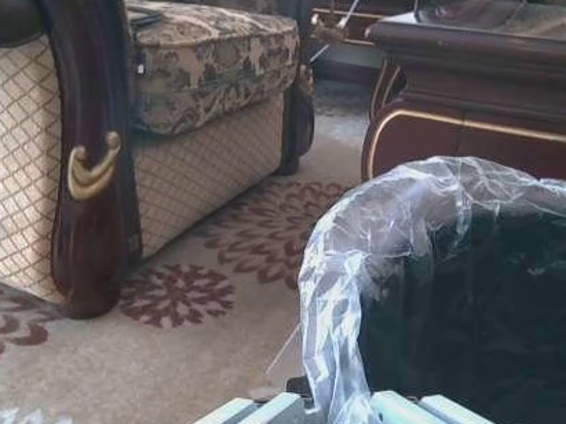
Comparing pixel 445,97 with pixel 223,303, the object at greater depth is pixel 223,303.
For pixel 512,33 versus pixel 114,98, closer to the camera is pixel 512,33.
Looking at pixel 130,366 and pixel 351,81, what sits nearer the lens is pixel 130,366.
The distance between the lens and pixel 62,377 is 0.816 m.
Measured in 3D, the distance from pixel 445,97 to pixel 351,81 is 2.294 m.
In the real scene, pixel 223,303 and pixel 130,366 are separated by 0.230 m, point to point.
